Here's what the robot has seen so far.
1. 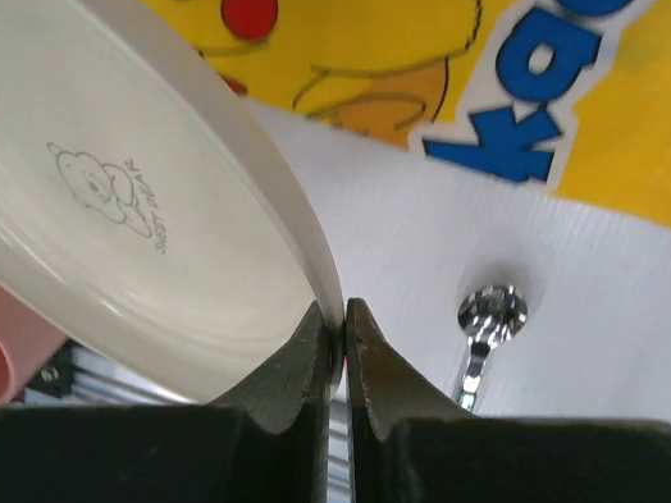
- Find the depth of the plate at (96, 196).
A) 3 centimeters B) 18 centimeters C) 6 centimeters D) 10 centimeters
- B)
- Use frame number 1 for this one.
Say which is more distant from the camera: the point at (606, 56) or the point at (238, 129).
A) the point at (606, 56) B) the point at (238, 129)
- A)
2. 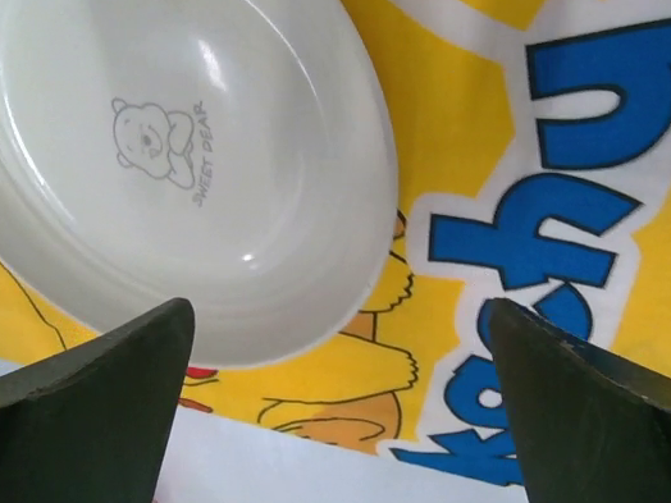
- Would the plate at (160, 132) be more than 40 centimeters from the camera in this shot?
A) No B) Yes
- A)
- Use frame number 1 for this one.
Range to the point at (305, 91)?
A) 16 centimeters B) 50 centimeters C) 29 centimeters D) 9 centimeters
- C)
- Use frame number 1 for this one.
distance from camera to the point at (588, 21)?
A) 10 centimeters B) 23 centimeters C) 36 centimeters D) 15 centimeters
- B)
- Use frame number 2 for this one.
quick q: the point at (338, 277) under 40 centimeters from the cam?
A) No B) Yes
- B)
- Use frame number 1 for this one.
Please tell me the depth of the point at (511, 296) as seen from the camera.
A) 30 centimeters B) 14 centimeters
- A)
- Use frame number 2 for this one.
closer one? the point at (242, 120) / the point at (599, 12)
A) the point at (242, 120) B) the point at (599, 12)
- B)
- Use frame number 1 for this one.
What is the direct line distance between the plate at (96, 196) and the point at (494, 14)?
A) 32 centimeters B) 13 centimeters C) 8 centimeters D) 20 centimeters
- D)
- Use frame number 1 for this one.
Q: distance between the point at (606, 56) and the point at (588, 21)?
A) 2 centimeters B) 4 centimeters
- A)
